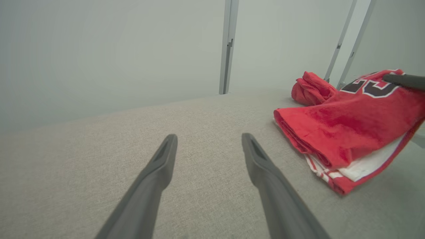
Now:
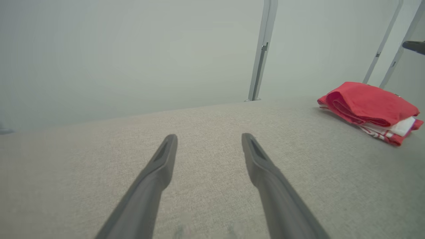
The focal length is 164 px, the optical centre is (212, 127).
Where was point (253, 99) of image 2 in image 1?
[224, 92]
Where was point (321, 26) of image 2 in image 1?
[283, 21]
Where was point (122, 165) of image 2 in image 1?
[79, 158]
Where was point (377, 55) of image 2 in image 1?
[338, 46]
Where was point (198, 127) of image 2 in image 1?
[156, 121]
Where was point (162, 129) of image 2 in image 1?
[121, 124]
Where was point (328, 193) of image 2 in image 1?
hidden
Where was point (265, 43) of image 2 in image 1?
[230, 40]
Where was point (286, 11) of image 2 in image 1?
[247, 7]
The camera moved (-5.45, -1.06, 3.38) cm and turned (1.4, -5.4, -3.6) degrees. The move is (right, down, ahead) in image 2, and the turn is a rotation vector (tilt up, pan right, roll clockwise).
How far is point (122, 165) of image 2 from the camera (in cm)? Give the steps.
Match in image 1: (79, 158)
Lens distortion: too large to triangulate
Estimated depth ≈ 20.9 cm
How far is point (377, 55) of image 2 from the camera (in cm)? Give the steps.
Match in image 1: (338, 46)
Lens distortion: too large to triangulate
Estimated depth ≈ 102.7 cm
